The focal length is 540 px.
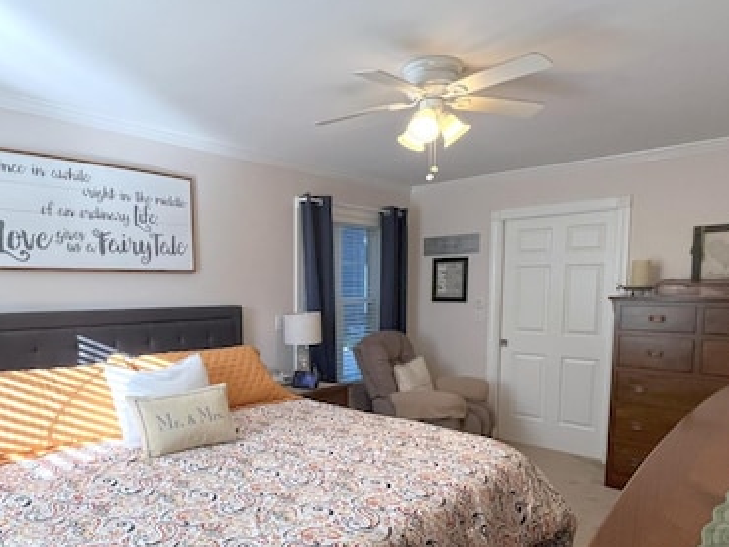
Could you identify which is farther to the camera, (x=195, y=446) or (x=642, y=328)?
(x=642, y=328)

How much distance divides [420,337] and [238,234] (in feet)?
7.84

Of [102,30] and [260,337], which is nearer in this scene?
[102,30]

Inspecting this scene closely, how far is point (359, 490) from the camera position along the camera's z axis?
1772mm

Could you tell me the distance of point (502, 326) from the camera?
495cm

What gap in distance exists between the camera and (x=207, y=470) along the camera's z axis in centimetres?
191

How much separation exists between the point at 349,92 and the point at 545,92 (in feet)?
3.17

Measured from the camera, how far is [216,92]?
8.80ft

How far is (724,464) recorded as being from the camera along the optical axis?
1277 mm

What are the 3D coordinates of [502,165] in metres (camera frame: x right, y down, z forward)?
(1.04, -0.82, 4.64)

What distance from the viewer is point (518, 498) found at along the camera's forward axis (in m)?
2.09

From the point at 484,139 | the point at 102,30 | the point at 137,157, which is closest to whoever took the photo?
the point at 102,30

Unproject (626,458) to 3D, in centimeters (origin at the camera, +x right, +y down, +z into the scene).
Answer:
(173, 127, 380)

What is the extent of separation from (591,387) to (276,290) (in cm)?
262

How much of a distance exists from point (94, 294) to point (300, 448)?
155 cm

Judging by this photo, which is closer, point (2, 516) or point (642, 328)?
point (2, 516)

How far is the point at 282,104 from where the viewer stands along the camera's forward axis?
2.91 m

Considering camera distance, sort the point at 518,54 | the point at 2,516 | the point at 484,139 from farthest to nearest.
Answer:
the point at 484,139 > the point at 518,54 > the point at 2,516

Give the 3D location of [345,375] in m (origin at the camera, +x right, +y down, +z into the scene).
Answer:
(-0.19, 0.93, 4.76)

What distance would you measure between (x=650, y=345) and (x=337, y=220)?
244 centimetres

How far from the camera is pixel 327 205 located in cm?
432

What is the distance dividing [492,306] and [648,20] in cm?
297

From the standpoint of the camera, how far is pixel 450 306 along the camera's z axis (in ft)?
17.2
